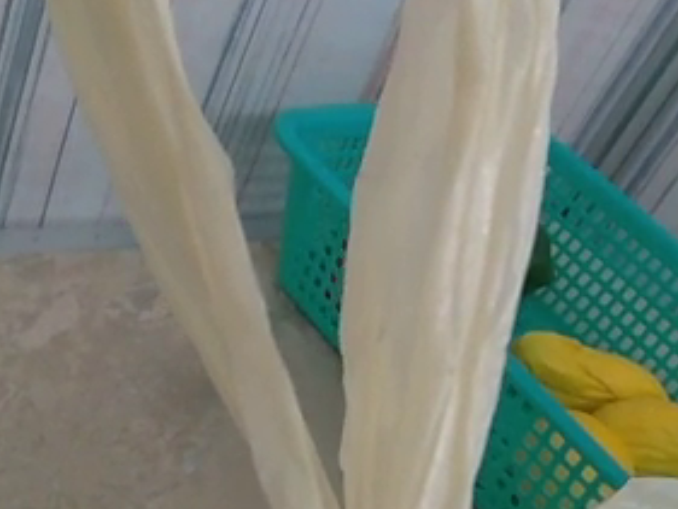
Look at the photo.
### How much is the distance from the surface at column 326, row 394 to the surface at column 498, row 437 in inches? Return JSON.
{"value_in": 4.3}

### I'm checking: the surface at column 261, row 78 further than 10 inches from the camera? Return JSON.
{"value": true}

### Is the surface at column 358, row 133 or is the surface at column 10, row 350 the farther one from the camera? Return JSON.
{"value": "surface at column 358, row 133"}

### What distance is the surface at column 630, row 15 from the camera at in inches? Return JSON.
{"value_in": 30.4}

### What's the range from the camera to the surface at column 326, row 394 in inches? Return JSON.
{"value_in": 21.2}

### From the viewpoint of this shot, is the surface at column 10, row 145 under 47 inches away? Return JSON.
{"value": true}

